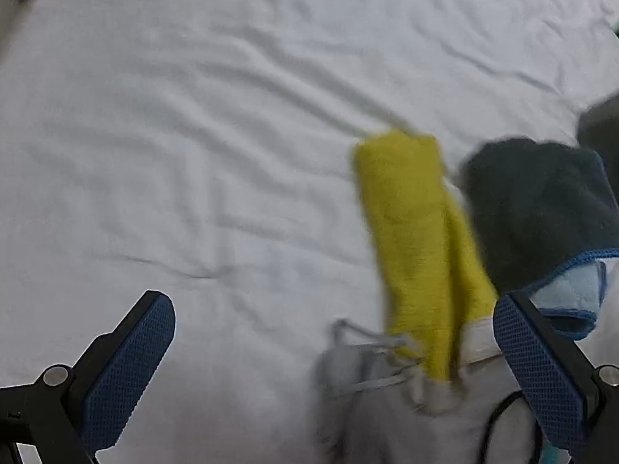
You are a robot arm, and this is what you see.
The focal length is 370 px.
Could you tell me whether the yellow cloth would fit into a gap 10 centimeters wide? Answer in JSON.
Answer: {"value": true}
